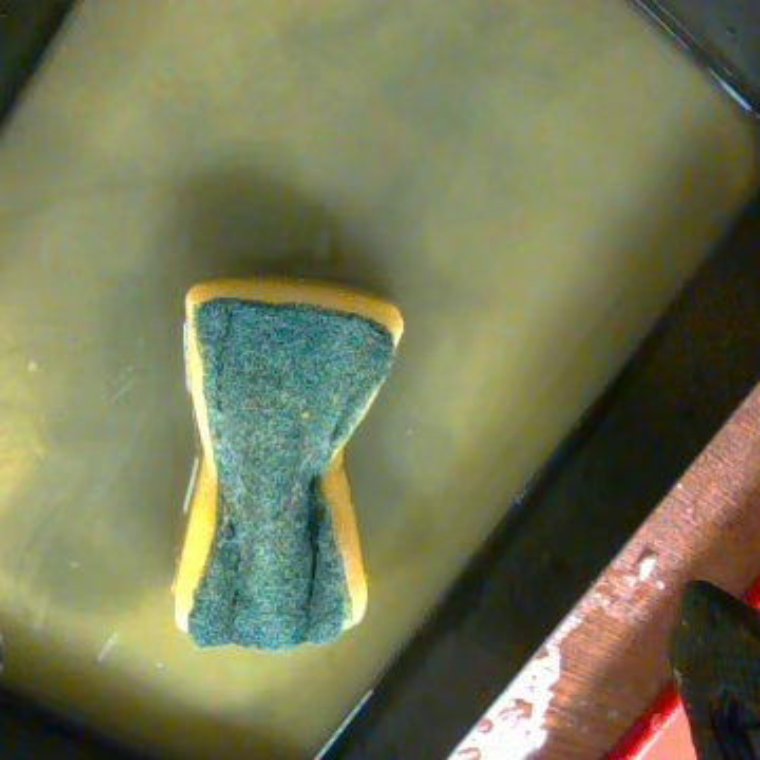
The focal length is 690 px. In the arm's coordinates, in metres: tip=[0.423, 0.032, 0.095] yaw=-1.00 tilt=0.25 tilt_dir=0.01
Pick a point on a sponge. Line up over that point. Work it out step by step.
Sponge: at (288, 338)
Spot straight below the gripper: (295, 443)
Offset right in the picture ~ -0.002 m
Offset up in the picture ~ 0.026 m
Picture right, in the arm's axes = (cos(yaw), sin(yaw)) = (cos(-1.00), sin(-1.00)) = (0.540, -0.841)
Picture up, in the arm's axes = (-sin(yaw), cos(yaw)) = (0.841, 0.540)
Move = offset right * picture right + offset up * picture up = -0.002 * (0.540, -0.841) + 0.026 * (0.841, 0.540) = (0.021, 0.016) m
New position = tip + move = (0.423, 0.032) + (0.021, 0.016) = (0.444, 0.048) m
Length of the move = sqrt(0.021**2 + 0.016**2) = 0.026 m
Lined up before moving (within 0.02 m)? 0.026 >= 0.02, so no
